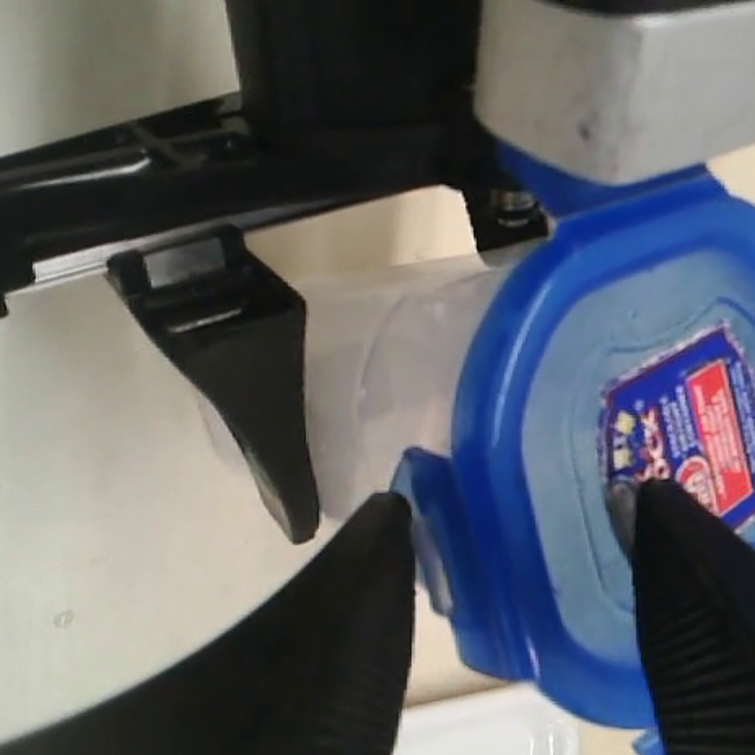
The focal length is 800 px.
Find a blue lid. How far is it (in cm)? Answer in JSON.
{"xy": [659, 342], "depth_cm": 12.5}
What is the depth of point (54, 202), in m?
0.113
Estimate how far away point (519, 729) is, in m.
0.307
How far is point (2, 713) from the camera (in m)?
0.213
